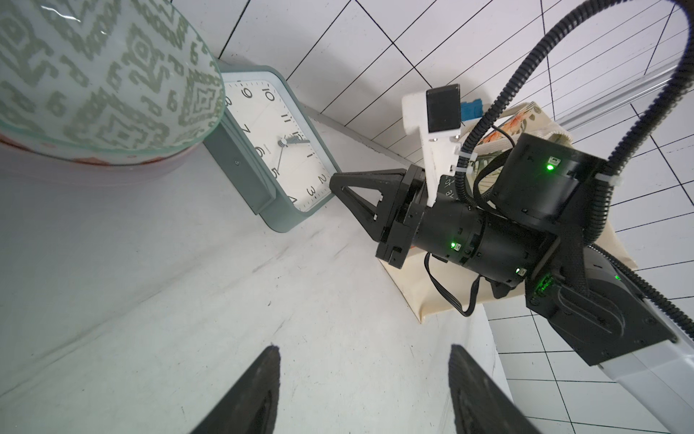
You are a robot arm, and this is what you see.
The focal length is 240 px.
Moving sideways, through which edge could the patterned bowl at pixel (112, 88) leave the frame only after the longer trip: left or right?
right
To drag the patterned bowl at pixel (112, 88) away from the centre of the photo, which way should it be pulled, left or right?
left
